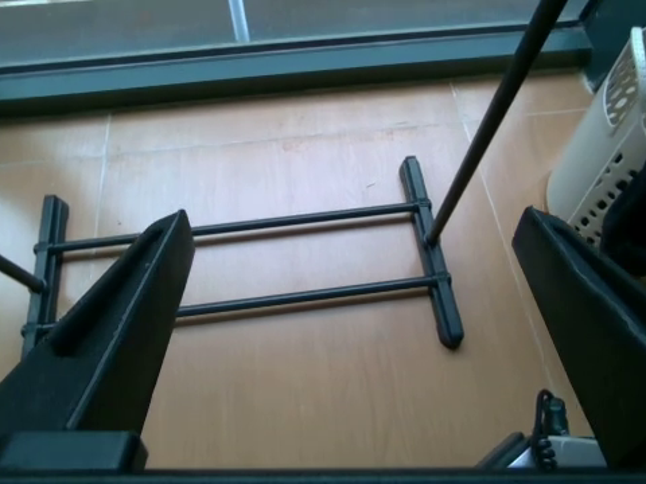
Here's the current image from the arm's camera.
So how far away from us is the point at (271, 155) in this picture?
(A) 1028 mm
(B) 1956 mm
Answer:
(A) 1028 mm
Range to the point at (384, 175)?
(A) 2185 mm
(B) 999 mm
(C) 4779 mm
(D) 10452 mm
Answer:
(B) 999 mm
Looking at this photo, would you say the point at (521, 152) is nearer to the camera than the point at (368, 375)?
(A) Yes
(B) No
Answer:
(B) No
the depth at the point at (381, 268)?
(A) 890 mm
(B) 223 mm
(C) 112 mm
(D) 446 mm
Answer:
(A) 890 mm
